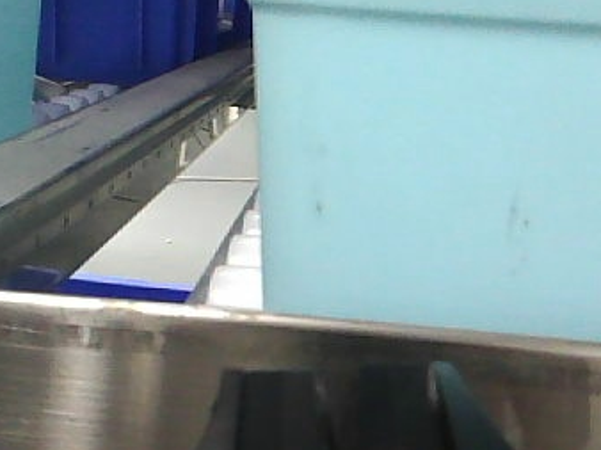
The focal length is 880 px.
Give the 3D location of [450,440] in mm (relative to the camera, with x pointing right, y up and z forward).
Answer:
(16, -23, 96)

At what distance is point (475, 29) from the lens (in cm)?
21.6

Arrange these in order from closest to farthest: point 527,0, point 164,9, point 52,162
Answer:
point 527,0
point 52,162
point 164,9

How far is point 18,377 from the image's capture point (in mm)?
220

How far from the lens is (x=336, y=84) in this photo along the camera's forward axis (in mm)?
225

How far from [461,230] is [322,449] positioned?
14.5 cm

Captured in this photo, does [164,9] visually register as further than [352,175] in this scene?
Yes

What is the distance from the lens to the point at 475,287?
0.783ft

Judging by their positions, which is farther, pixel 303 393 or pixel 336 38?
pixel 336 38

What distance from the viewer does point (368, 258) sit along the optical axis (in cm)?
24.1

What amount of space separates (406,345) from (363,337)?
1.1cm

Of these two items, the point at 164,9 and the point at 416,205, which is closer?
the point at 416,205

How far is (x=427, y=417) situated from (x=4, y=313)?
145mm

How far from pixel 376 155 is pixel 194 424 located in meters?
0.082

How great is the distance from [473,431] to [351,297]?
0.484 feet

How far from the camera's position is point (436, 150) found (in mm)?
227

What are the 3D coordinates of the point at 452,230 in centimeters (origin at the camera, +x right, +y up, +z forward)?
(4.1, -0.1, 23.4)

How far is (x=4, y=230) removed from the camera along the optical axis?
0.298 m

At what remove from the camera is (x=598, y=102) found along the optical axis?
0.218 m

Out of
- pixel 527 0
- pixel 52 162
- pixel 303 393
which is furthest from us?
pixel 52 162

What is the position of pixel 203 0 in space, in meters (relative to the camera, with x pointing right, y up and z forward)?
(-0.076, 0.176, 0.687)

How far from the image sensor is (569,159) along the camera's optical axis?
0.224 m

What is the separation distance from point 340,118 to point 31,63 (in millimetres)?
304
